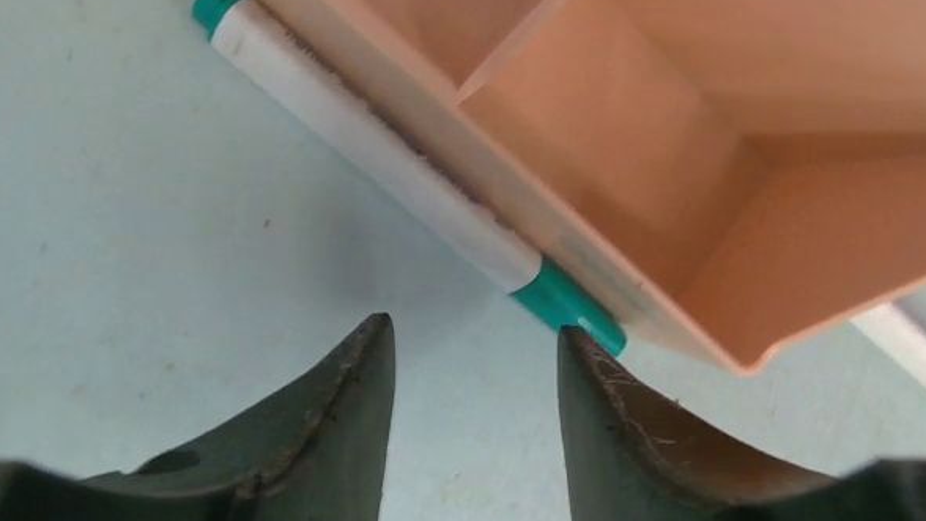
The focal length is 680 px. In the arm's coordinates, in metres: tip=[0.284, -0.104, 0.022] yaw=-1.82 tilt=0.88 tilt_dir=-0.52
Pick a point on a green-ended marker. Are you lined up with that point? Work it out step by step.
Green-ended marker: pixel (248, 35)
Spot straight below the gripper: (454, 332)
Gap right in the picture ≈ -0.045 m
Gap up in the picture ≈ 0.065 m
Picture right, in the arm's axes = (cos(yaw), sin(yaw)) = (cos(-1.82), sin(-1.82)) = (-0.247, -0.969)
Picture up, in the arm's axes = (-sin(yaw), cos(yaw)) = (0.969, -0.247)
Move = gap right × picture right + gap up × picture up = -0.045 × (-0.247, -0.969) + 0.065 × (0.969, -0.247) = (0.074, 0.028) m
New position = tip + move = (0.284, -0.104) + (0.074, 0.028) = (0.358, -0.076) m
Distance to move = √(0.074² + 0.028²) = 0.079 m
Lined up (within 0.02 m)? 0.079 ≥ 0.02, so no
